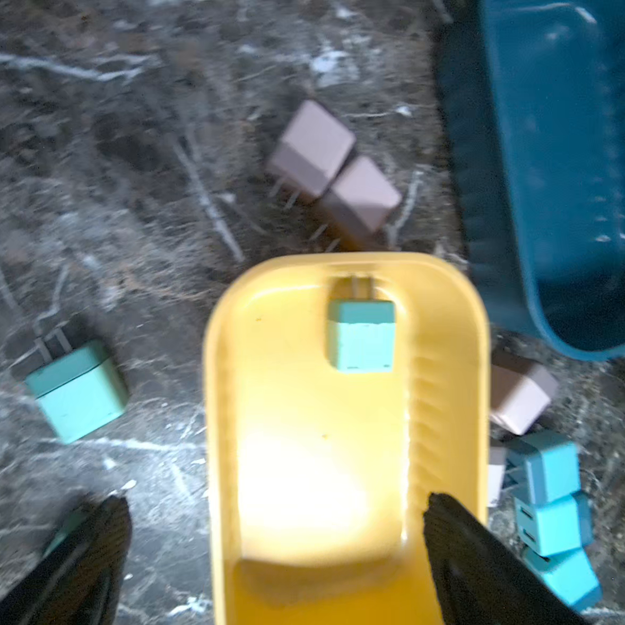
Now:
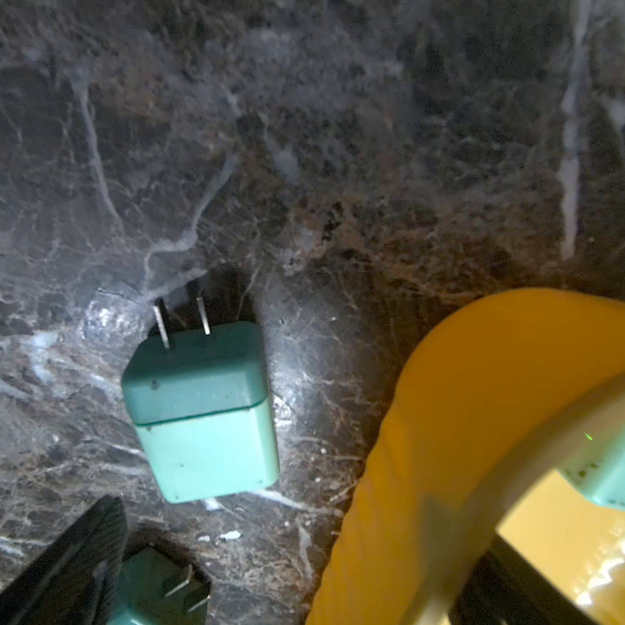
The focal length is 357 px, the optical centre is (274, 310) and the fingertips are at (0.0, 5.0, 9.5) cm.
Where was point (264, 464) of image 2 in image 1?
[110, 402]
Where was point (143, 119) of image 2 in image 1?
[21, 262]
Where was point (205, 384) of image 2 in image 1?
[63, 363]
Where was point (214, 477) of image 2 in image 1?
[85, 418]
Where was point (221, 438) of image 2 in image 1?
[82, 391]
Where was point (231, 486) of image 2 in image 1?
[97, 421]
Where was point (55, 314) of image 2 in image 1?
out of view
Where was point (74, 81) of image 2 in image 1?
out of view
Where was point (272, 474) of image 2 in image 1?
[117, 408]
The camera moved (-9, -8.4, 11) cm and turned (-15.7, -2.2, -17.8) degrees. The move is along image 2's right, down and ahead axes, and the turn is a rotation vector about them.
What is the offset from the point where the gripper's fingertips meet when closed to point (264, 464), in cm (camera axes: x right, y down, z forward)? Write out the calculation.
In image 1: (110, 402)
Lens distortion: small
Without the rotation = (110, 402) rotated by (15.7, 2.2, 17.8) degrees = (123, 253)
Disparity in y = 253 - 464 = -211 px
Pixels from centre = 253 - 310 = -57 px
Depth = (focal length * move down - pixels from centre * move ahead) / disparity = (357 * (-8.4) - (-57) * 11) / (-211) = (-2998.8 - (-627)) / (-211) = -2371.8 / (-211) = 11.2 cm
Right of the camera: about -0.3 cm
Down from the camera: about 4.5 cm
Offset = (right, down, depth) - fingertips = (-0.3, 4.5, 11.2) - (0.0, 5.0, 9.5) = (-0.3, -0.5, 1.7) cm
Is that point where the fingertips would close? no
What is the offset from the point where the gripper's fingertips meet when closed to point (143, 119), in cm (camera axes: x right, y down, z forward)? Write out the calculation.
In image 1: (21, 262)
Lens distortion: small
Without the rotation = (21, 262) rotated by (15.7, 2.2, 17.8) degrees = (59, 77)
Disparity in x = 59 - 143 = -84 px
Pixels from centre = 59 - 274 = -215 px
Depth = (focal length * move right - pixels from centre * move ahead) / disparity = (357 * (-9) - (-215) * 11) / (-84) = (-3213 - (-2365)) / (-84) = -848 / (-84) = 10.1 cm
Right of the camera: about -3.7 cm
Down from the camera: about -5.1 cm
Offset = (right, down, depth) - fingertips = (-3.7, -5.1, 10.1) - (0.0, 5.0, 9.5) = (-3.7, -10.1, 0.6) cm
Is that point where the fingertips would close? no
